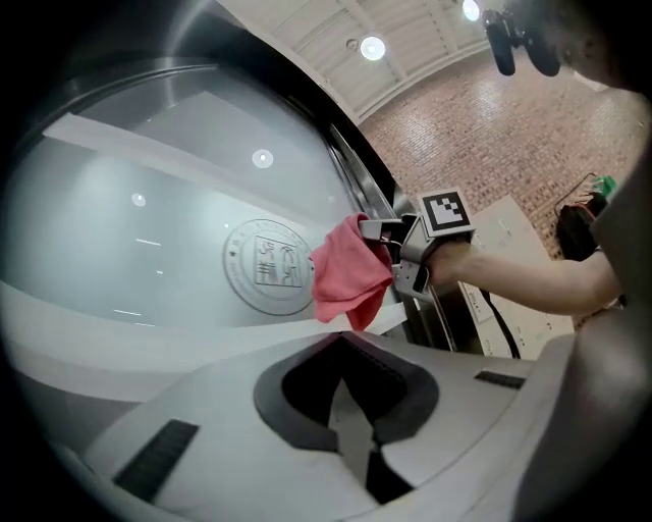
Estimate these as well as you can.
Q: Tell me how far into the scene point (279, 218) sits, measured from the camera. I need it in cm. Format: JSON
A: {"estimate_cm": 19.6}
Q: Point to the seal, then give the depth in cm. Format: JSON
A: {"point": [267, 268], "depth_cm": 14.8}
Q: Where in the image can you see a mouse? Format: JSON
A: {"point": null}
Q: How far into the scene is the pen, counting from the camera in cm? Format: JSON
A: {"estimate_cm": null}
